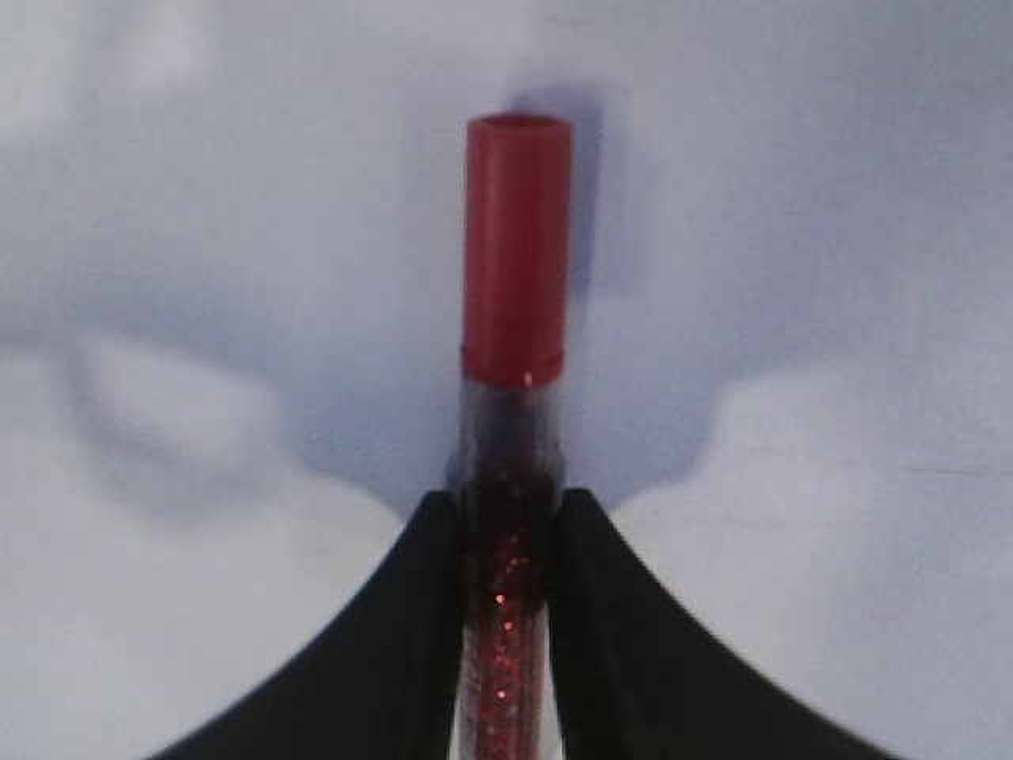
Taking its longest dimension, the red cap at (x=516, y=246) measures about 3.4 centimetres.
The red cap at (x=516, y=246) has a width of 1.3 centimetres.
